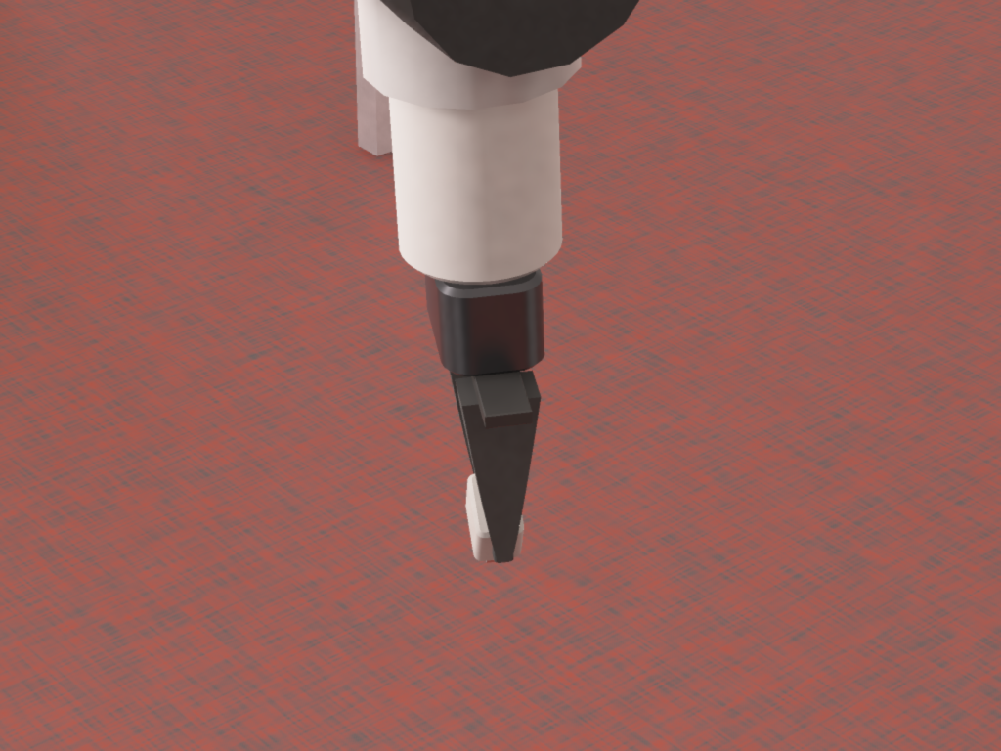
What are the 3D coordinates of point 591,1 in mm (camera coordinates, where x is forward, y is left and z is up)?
(861, -31, 128)

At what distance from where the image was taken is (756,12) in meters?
3.87

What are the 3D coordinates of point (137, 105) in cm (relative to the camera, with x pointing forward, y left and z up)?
(356.4, 51.4, 38.2)

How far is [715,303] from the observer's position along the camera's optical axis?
120.66 inches

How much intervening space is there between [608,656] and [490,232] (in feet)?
5.14

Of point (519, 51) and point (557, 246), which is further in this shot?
point (557, 246)

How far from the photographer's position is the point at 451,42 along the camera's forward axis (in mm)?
842

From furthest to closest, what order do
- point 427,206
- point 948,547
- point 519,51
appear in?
point 948,547 → point 427,206 → point 519,51

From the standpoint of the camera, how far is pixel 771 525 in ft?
8.68

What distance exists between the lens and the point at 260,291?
308.7 centimetres

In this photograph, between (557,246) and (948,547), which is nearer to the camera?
(557,246)

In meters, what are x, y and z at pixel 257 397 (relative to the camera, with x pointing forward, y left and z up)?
(2.869, 0.277, -0.025)

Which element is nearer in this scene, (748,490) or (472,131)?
(472,131)

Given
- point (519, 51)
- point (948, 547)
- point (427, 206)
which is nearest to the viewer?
point (519, 51)

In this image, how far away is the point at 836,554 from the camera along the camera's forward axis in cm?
260.0

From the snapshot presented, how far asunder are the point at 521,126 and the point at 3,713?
159.3 centimetres

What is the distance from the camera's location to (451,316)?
937 millimetres

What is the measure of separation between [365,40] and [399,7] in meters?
0.06

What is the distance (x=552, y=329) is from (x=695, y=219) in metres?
0.35

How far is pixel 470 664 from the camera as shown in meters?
2.44

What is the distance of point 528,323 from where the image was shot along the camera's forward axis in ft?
3.09

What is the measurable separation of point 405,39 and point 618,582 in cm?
171.7

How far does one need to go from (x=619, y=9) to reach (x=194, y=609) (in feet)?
5.64
